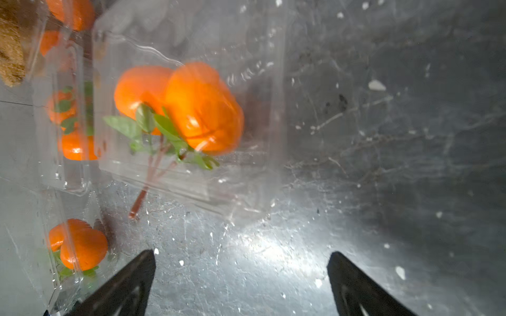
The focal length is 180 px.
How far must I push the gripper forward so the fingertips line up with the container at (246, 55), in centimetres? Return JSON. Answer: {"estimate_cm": 11.5}
